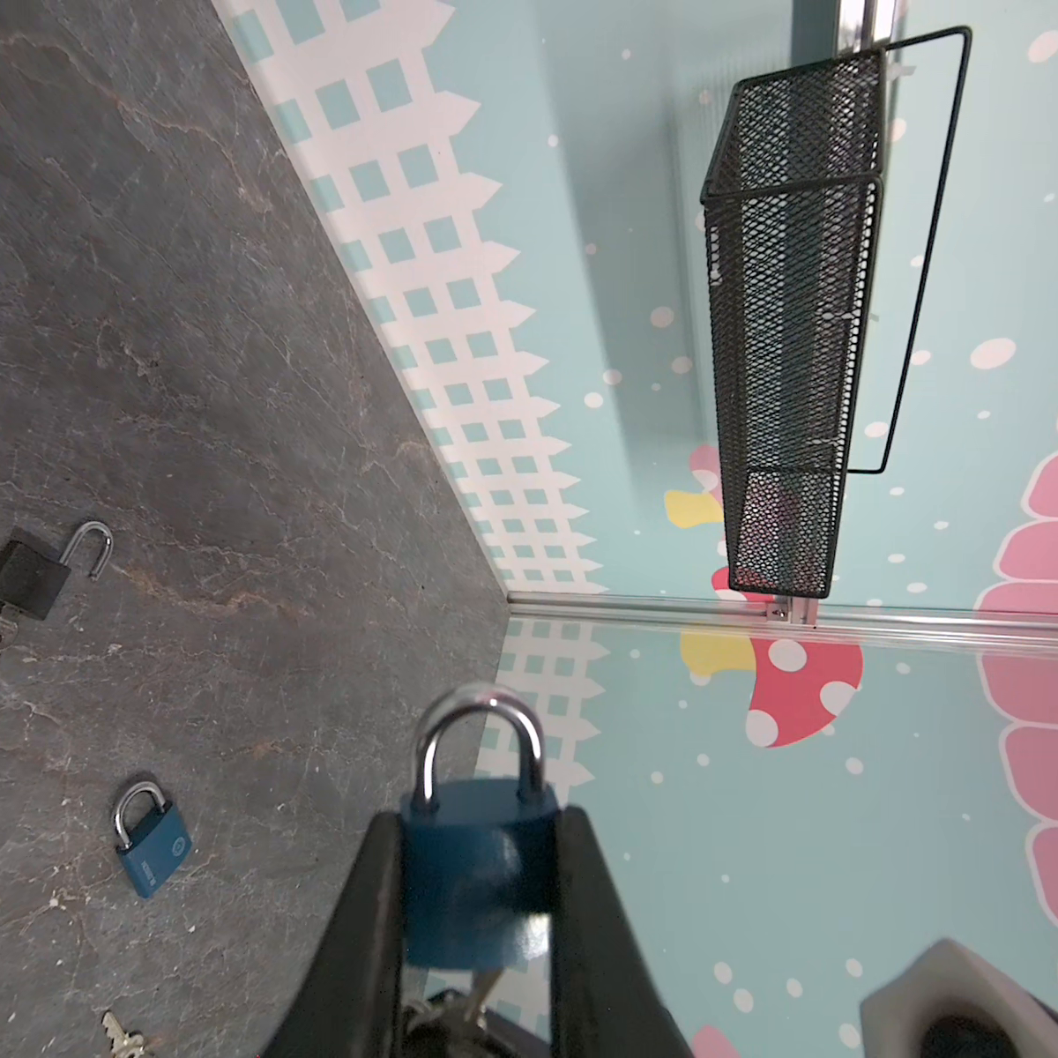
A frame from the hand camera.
**Question:** What's the real length of the smaller blue padlock near (x=154, y=846), longest dimension? A rough figure will do. Use a full sentence.
**Answer:** The actual length of the smaller blue padlock near (x=154, y=846) is close to 6 cm.

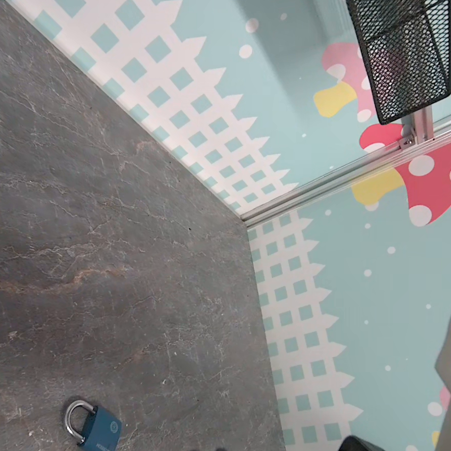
**Question:** What's the real length of the small blue padlock near (x=97, y=438), longest dimension? A rough figure will do. Use a full sentence.
**Answer:** The actual length of the small blue padlock near (x=97, y=438) is close to 6 cm.

